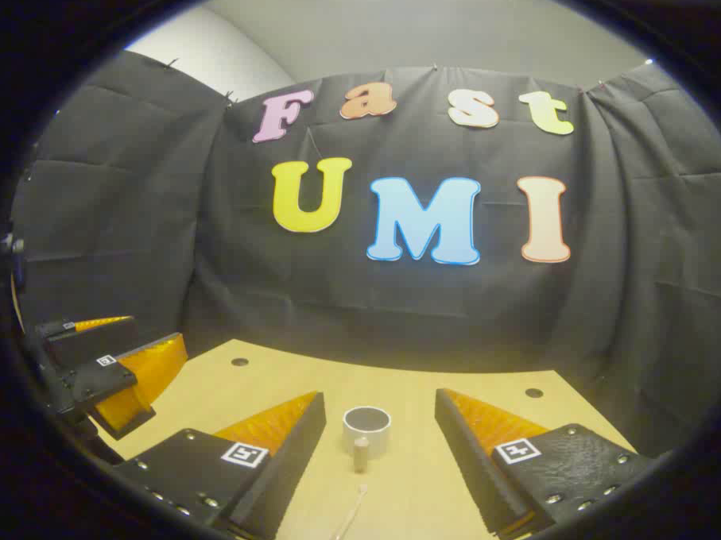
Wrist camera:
**Question:** I want to know how far pixel [202, 123] is from the camera. Reply in plain English.
**Answer:** The z-distance from the camera to pixel [202, 123] is 95.1 cm.

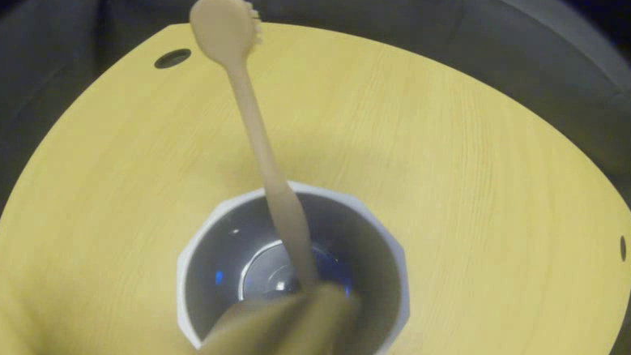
**Question:** I want to know how far pixel [359, 98] is from the camera. Reply in plain English.
**Answer:** The z-distance from the camera to pixel [359, 98] is 26.6 cm.

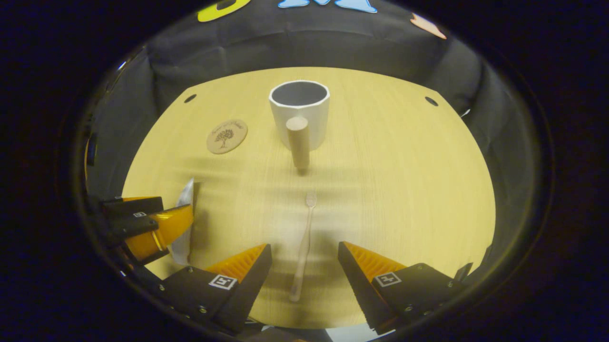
**Question:** I want to know how far the white cup at [299, 111] is from the camera. Reply in plain English.
**Answer:** The z-distance from the camera to the white cup at [299, 111] is 15.9 cm.

